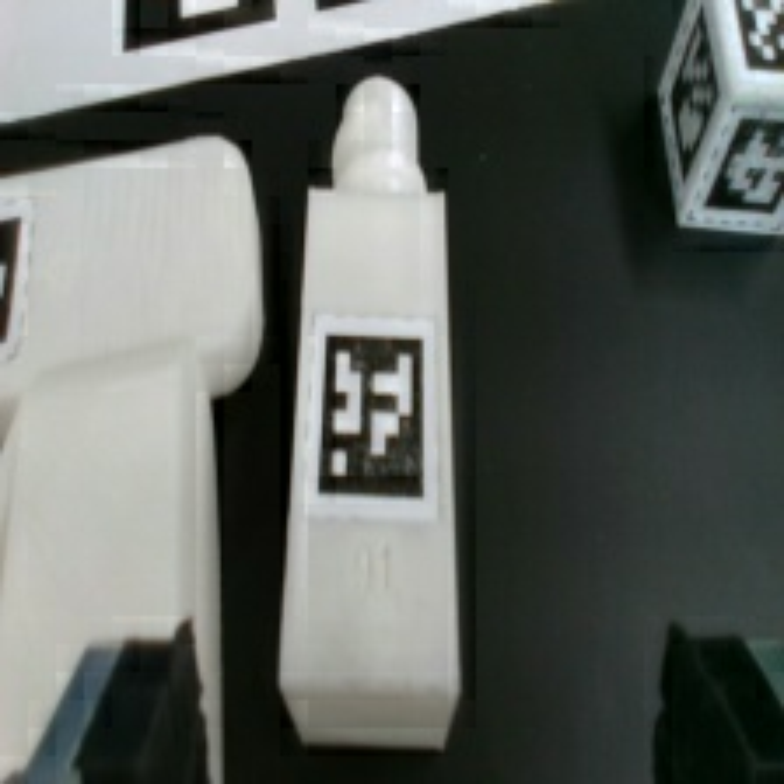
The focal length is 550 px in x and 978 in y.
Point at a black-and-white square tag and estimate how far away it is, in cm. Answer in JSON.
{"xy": [372, 446], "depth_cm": 10.1}
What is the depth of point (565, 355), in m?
0.14
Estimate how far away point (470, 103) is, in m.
0.17
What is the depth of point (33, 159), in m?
0.16
